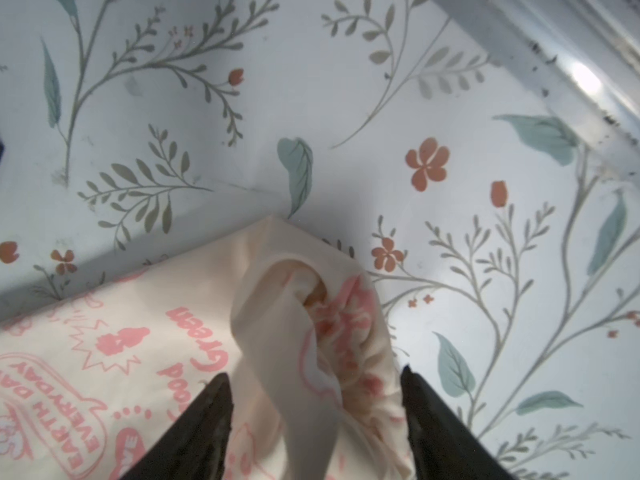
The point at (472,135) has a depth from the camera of 10.3 cm.
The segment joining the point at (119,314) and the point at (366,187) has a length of 11.9 cm.
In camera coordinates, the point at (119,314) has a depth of 12.0 cm.
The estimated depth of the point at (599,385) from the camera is 12.0 cm.
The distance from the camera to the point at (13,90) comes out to 11.0 cm.
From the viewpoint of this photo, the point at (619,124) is 9.9 cm away.
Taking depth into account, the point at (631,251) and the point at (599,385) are 5.8 cm apart.
